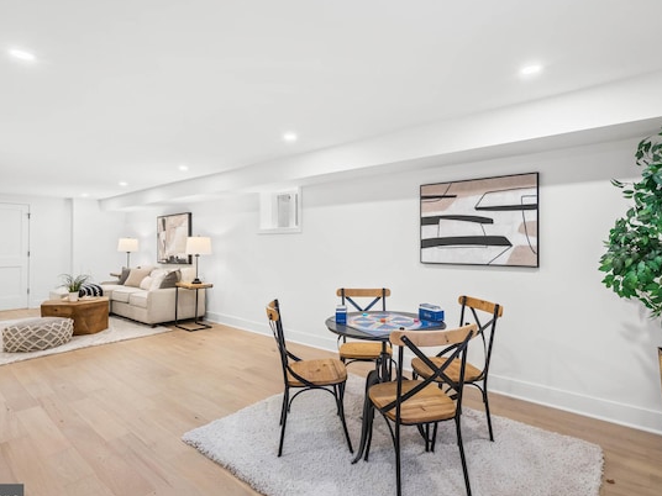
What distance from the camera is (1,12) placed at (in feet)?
5.59

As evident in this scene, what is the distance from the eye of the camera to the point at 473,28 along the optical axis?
1.80m

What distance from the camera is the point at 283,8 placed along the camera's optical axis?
65.6 inches

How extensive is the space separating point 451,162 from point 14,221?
845cm

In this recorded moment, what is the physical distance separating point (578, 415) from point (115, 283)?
7832mm

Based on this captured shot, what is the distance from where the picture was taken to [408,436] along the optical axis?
2.46m

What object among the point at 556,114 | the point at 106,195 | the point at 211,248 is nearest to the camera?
the point at 556,114

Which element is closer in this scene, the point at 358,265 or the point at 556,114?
the point at 556,114

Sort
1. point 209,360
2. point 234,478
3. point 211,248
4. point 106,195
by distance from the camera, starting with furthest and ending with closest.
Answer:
point 106,195 → point 211,248 → point 209,360 → point 234,478

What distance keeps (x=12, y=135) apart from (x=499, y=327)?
16.3 feet

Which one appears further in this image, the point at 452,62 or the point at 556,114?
the point at 556,114

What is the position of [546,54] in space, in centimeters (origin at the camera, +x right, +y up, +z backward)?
(123, 110, -202)

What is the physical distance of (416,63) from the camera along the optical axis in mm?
2161

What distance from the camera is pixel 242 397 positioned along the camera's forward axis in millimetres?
3063

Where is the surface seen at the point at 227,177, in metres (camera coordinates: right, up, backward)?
(-1.45, 1.00, -5.03)

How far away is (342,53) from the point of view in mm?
2065

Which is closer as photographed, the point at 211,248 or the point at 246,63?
the point at 246,63

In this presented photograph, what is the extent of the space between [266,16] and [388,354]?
2.17 metres

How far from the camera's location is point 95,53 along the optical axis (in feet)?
6.76

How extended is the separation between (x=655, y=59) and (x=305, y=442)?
10.3 feet

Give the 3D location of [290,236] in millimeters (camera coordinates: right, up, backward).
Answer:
(-550, 159, -4911)

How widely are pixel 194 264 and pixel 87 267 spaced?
341 cm

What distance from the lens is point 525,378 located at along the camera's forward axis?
121 inches
